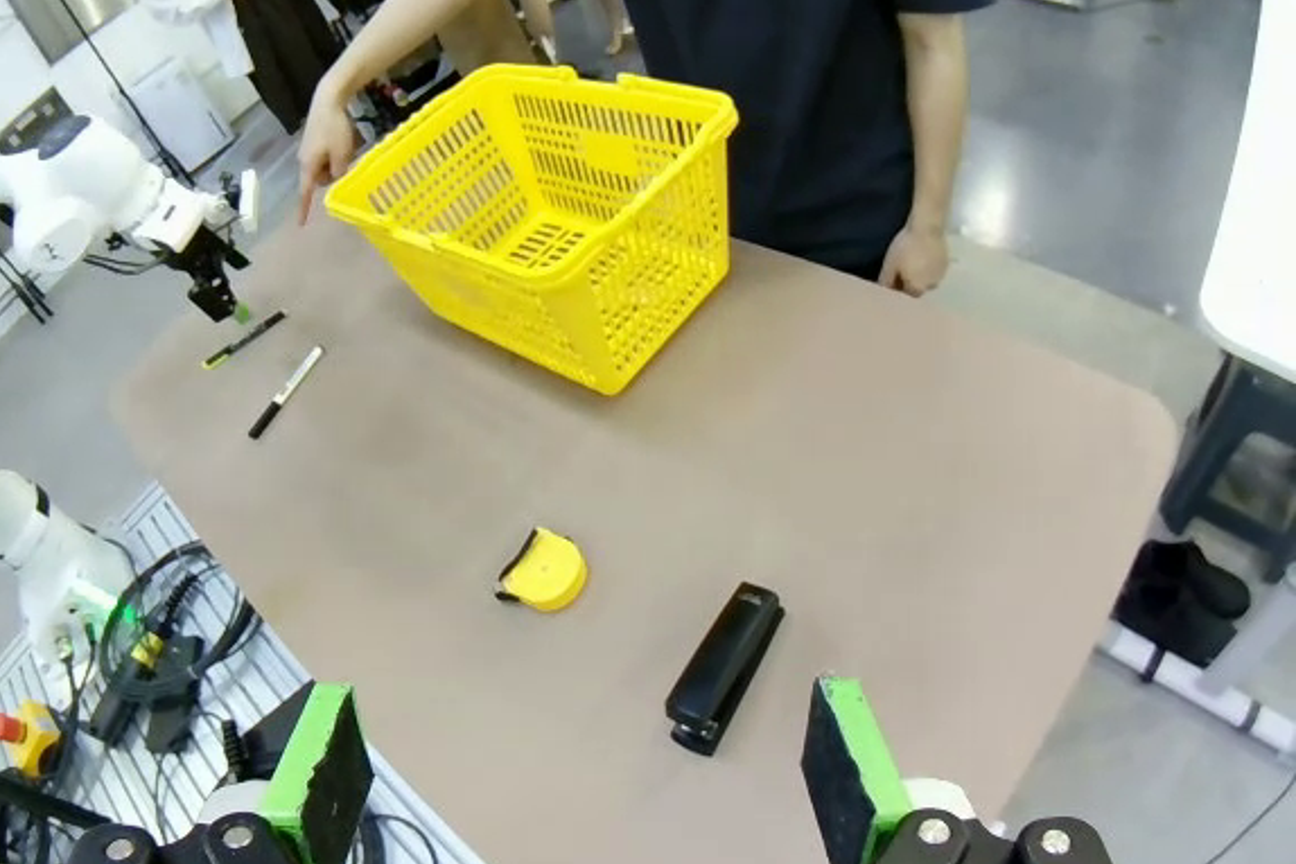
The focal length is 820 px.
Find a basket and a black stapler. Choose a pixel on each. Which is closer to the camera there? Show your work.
Basket: pixel (552, 204), depth ≈ 92.4 cm
Black stapler: pixel (701, 704), depth ≈ 50.0 cm
Compare the depths: 50.0 < 92.4
Closer: black stapler
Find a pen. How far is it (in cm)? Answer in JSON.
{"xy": [281, 400], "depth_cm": 89.9}
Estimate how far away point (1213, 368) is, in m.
1.486
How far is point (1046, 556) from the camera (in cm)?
51.8
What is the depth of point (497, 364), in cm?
82.0
